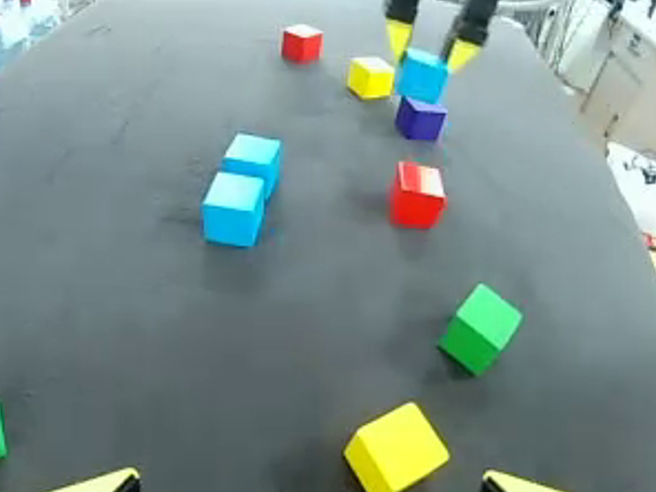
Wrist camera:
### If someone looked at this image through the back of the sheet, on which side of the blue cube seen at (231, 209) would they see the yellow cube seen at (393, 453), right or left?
Left

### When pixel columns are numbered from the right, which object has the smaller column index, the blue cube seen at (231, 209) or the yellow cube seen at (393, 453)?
The yellow cube

